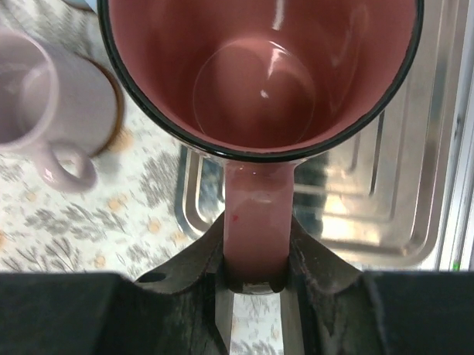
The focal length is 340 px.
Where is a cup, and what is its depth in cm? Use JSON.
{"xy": [27, 101], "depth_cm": 31.9}
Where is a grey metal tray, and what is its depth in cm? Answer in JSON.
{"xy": [368, 186], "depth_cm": 33.4}
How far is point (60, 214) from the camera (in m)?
0.346
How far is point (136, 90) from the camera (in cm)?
8.6
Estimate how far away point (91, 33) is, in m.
0.339
